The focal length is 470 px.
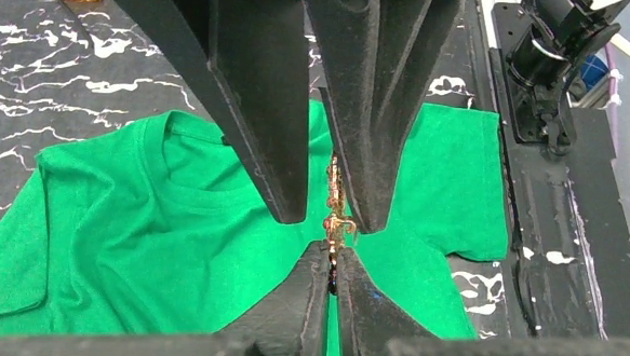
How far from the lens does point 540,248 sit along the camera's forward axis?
0.46m

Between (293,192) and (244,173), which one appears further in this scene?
(244,173)

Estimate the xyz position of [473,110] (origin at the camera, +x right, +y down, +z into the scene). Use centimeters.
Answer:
(17.9, -7.6, 51.9)

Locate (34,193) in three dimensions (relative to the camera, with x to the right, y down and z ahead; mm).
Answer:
(-264, 15, 451)

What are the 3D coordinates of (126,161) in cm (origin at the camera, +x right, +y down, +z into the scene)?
(-18.0, -1.6, 46.0)

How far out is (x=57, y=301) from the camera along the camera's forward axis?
0.41m

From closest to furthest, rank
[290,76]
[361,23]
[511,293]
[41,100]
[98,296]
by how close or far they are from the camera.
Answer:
[361,23]
[290,76]
[98,296]
[511,293]
[41,100]

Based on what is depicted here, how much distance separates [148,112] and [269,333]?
0.47 meters

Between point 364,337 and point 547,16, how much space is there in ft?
1.52

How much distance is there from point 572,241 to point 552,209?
0.122 ft

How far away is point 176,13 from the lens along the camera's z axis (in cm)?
11.0

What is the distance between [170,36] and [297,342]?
8.2 centimetres

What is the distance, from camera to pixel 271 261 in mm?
437

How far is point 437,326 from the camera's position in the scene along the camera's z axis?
1.371 feet

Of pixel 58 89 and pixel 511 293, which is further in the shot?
pixel 58 89

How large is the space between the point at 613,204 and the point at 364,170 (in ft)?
1.53

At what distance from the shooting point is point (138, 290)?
1.357 feet

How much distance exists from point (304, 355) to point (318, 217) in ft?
1.26

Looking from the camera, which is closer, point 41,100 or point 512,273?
point 512,273

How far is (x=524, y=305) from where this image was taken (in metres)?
0.43

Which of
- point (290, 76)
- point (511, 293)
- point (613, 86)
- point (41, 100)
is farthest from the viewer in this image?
point (613, 86)

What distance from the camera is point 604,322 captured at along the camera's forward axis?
0.43m

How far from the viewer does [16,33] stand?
0.54 metres
